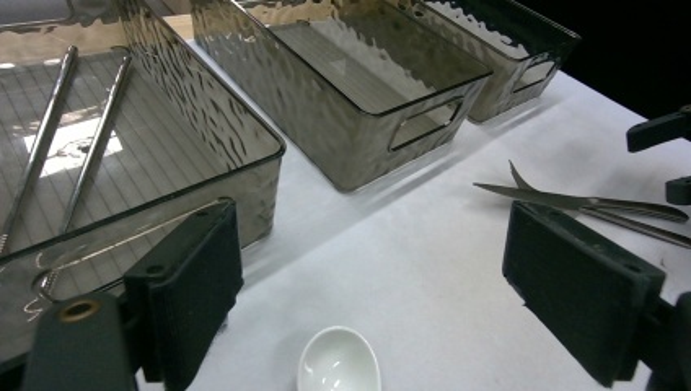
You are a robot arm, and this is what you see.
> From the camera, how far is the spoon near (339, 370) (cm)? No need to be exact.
18
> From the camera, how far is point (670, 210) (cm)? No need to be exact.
34
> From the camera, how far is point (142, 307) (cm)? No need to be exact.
6
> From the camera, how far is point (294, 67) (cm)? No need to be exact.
25
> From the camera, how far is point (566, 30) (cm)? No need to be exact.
41
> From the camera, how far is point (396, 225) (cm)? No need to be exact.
27
